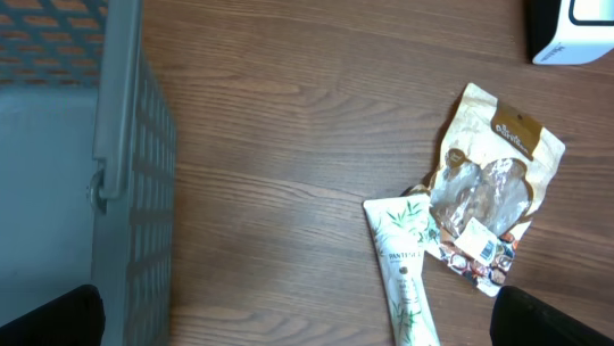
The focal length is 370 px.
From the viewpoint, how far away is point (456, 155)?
1.509ft

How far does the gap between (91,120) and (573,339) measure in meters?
0.489

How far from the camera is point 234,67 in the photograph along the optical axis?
18.34 inches

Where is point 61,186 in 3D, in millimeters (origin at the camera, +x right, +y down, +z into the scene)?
(-291, 15, 423)

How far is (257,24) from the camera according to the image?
47.5 centimetres

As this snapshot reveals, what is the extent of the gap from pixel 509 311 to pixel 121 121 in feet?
0.554

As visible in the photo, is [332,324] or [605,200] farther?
[605,200]

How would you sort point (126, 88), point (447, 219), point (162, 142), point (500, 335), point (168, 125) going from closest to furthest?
point (500, 335) → point (126, 88) → point (162, 142) → point (168, 125) → point (447, 219)

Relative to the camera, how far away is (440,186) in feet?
1.489

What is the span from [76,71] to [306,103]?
10.37 inches

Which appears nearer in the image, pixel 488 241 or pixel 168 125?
pixel 168 125

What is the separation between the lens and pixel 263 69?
0.470 m

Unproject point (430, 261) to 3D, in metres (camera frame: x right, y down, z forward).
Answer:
(0.154, 0.110, 0.468)

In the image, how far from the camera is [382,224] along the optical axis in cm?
44.1

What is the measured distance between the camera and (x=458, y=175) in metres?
0.454

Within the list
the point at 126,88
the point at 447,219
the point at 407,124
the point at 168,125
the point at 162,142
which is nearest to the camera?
the point at 126,88

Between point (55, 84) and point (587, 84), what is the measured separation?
68.6cm

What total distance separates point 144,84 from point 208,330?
0.304m

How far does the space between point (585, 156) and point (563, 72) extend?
0.386ft

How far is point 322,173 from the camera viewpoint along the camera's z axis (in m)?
0.465

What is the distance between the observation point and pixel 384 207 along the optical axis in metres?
0.446

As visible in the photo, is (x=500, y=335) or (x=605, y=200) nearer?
(x=500, y=335)

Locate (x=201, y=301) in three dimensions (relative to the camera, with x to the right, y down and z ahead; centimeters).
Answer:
(-12.6, 15.3, 43.4)
